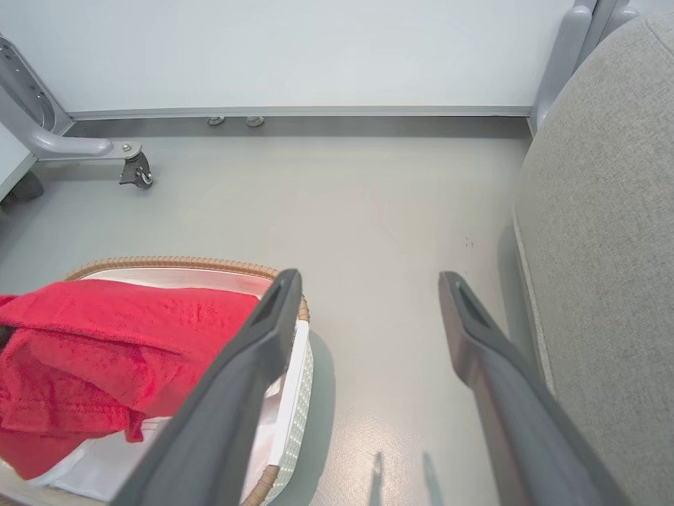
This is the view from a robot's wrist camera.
Prompt: depth from camera for the spot at (x=161, y=185)
Response: 69.1 cm

Prompt: What depth would a depth sensor at the camera report for the seat at (x=665, y=246)?
Response: 17.8 cm

Prompt: Depth reading at the spot at (x=220, y=252)?
Response: 57.4 cm

Prompt: Of the two, the spot at (x=611, y=221) and the spot at (x=140, y=87), which is closest to the camera?
Response: the spot at (x=611, y=221)

Prompt: camera distance: the spot at (x=152, y=268) less than the spot at (x=364, y=291)? (yes/no)
Response: yes

